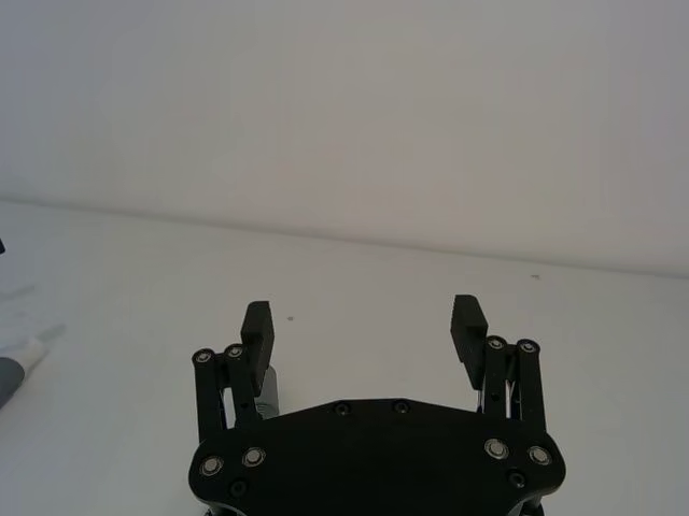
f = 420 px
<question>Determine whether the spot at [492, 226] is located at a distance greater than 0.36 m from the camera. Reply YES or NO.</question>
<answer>YES</answer>
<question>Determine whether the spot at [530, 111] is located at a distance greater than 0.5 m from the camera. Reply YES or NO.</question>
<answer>NO</answer>
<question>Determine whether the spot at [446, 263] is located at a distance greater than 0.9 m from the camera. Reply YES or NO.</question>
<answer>NO</answer>
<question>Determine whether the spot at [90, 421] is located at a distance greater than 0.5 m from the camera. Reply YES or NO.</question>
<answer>NO</answer>
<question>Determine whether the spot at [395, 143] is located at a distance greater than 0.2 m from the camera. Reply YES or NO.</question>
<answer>YES</answer>
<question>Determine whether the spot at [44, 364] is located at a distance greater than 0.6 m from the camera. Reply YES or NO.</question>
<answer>NO</answer>
